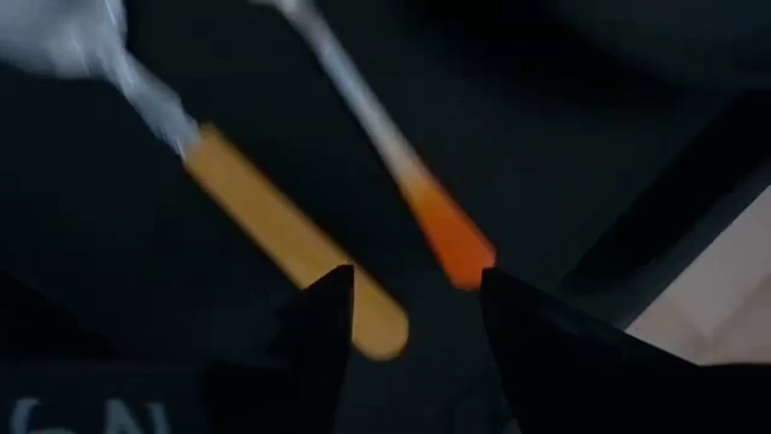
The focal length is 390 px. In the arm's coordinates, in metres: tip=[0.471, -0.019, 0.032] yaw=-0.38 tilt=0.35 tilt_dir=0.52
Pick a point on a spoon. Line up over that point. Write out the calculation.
Spoon: pixel (464, 251)
Where the gripper would land: (400, 269)
Gap right in the image ≈ 0.021 m
Gap up in the image ≈ 0.006 m
Image right, in the arm's axes = (cos(yaw), sin(yaw)) = (cos(-0.38), sin(-0.38)) = (0.929, -0.371)
Image up, in the arm's axes = (-sin(yaw), cos(yaw)) = (0.371, 0.929)
Move = gap right × image right + gap up × image up = 0.021 × (0.929, -0.371) + 0.006 × (0.371, 0.929) = (0.022, -0.002) m
New position = tip + move = (0.471, -0.019) + (0.022, -0.002) = (0.493, -0.021) m
Distance to move = √(0.022² + (-0.002)²) = 0.022 m
Lined up to begin with (within 0.02 m)? 0.022 ≥ 0.02, so no
